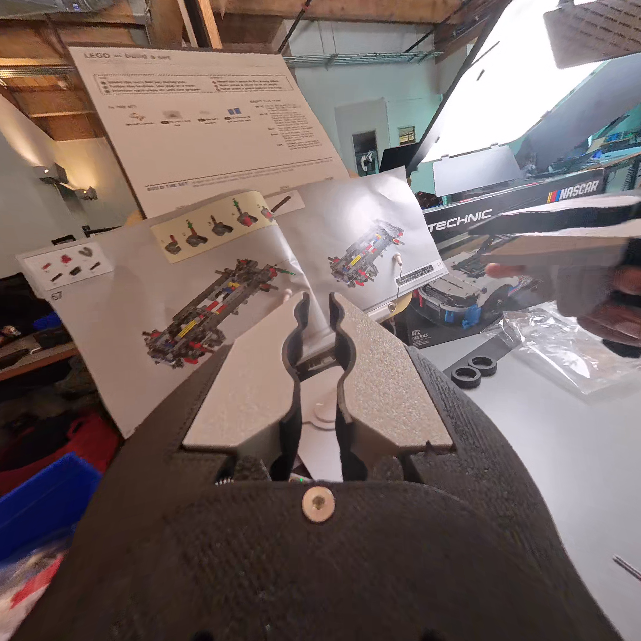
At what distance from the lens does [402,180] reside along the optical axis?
43.0 centimetres

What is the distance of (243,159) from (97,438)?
1798 mm

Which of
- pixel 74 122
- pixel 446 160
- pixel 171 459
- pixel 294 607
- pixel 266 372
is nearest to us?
pixel 294 607

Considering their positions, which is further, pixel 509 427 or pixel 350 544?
pixel 509 427

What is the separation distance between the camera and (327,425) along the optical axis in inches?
16.21

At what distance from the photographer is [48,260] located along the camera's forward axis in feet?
0.795

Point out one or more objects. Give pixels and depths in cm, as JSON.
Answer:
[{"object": "open grey instruction booklet", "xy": [215, 287], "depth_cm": 29.8}]

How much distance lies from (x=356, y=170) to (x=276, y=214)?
5.227 meters

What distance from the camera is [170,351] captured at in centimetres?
27.5

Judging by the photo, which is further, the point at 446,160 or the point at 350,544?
the point at 446,160

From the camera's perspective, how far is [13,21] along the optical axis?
264.2 cm

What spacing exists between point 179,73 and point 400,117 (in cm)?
577.2

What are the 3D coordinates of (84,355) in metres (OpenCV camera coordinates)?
(-0.224, 0.033, 0.255)

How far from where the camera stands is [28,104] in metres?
3.924

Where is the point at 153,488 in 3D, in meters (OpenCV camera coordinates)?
(-0.035, 0.035, 0.056)

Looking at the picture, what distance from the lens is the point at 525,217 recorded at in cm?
20.1

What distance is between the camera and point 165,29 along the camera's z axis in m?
2.626

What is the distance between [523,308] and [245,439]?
0.652 metres
